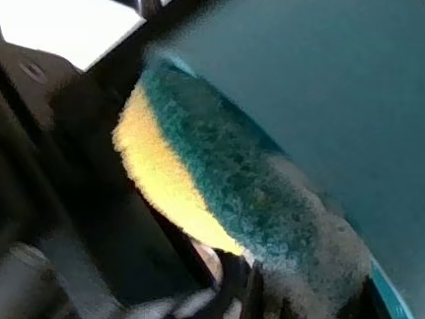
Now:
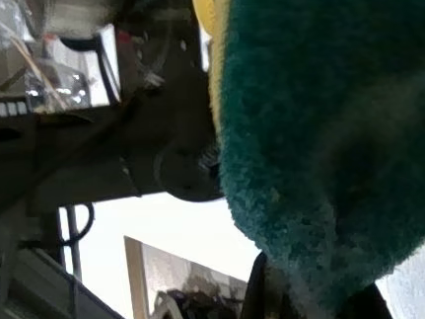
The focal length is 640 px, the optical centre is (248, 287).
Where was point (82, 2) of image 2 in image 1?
out of view
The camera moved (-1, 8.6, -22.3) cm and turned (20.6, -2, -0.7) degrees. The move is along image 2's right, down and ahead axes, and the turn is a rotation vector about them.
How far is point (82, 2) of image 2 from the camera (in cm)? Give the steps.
Same point in image 1: out of view, so can't triangulate
Estimated depth ≈ 83.7 cm
